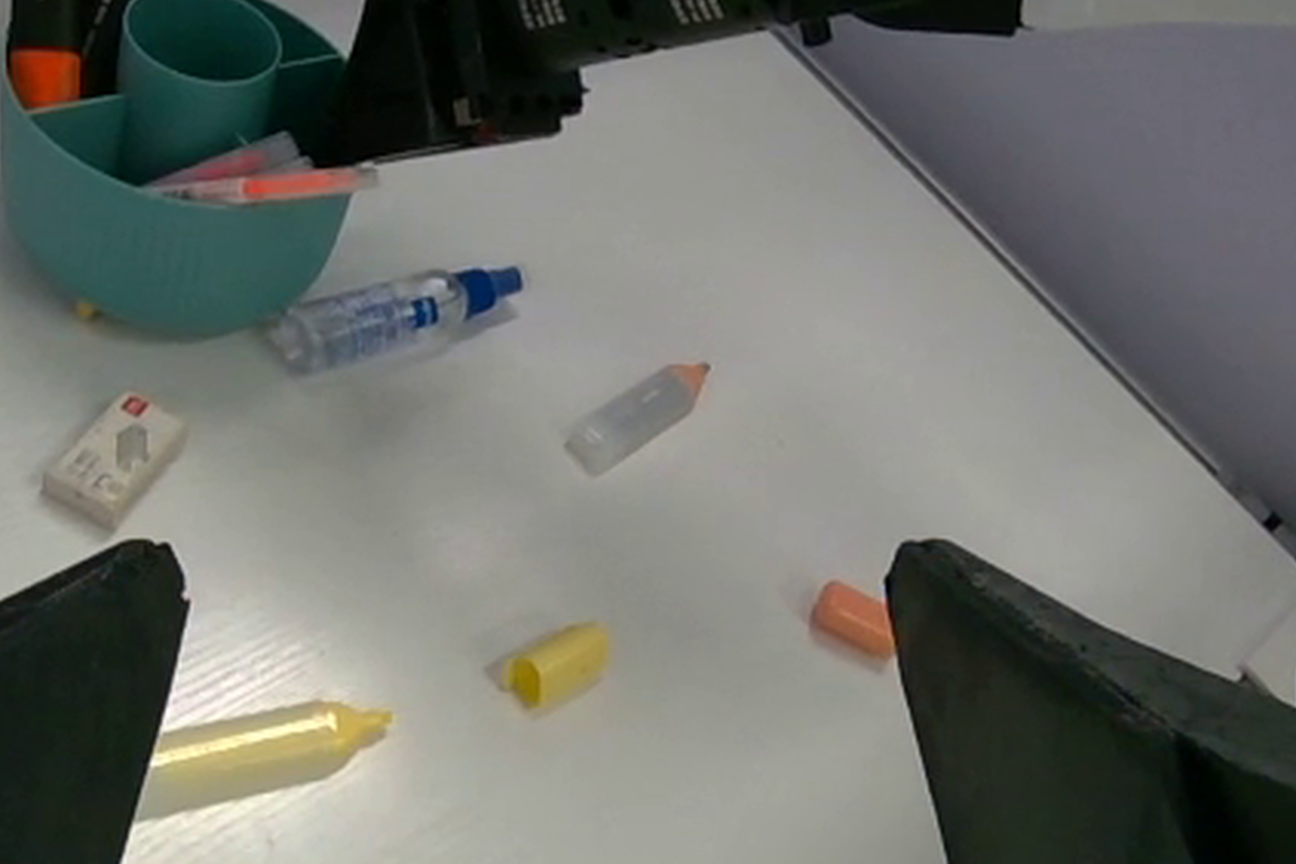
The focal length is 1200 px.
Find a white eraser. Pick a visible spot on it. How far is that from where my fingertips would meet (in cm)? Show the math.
Where the fingertips would meet: pixel (531, 562), depth ≈ 14.9 cm
White eraser: pixel (136, 436), depth ≈ 47.3 cm
Ahead = object depth - fingertip depth = 47.3 - 14.9 = 32.4 cm
Right of the fingertips ≈ -16.9 cm
Down from the fingertips ≈ -1.4 cm
Distance = √(ahead² + right² + down²) = √(32.4² + (-16.9)² + (-1.4)²) = 36.6 cm
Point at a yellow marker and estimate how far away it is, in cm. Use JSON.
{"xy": [280, 749], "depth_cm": 42.5}
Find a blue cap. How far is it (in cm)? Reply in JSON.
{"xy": [485, 289], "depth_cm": 58.5}
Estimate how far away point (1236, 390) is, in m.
0.800
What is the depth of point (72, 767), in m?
0.120
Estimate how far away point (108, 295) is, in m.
0.481
